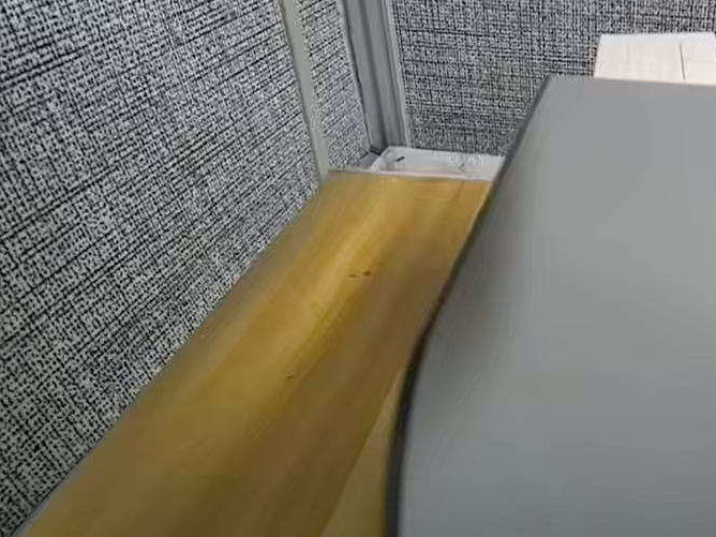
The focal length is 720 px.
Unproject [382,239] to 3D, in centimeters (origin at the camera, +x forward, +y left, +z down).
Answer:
(32.1, -1.3, -1.1)

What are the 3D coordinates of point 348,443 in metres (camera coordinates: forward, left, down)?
(0.226, 0.001, 0.050)

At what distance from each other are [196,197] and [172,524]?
0.43 m

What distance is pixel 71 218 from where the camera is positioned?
1.730 feet

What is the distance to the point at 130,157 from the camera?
570 millimetres

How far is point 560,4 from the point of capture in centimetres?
73.5

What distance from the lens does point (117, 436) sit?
0.25 m

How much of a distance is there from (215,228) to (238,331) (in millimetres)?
370

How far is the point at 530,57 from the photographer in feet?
2.53

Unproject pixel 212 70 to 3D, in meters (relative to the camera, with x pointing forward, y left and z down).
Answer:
(0.639, 0.099, -0.140)

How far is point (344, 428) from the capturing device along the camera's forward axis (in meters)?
0.23

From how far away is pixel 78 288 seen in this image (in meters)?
0.53

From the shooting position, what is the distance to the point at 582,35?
2.425ft

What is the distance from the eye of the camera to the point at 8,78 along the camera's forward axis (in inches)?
19.44

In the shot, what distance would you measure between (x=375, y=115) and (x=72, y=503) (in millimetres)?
681

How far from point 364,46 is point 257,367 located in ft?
2.03

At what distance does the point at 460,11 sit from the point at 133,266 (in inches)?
16.35

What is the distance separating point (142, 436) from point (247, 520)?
0.05m
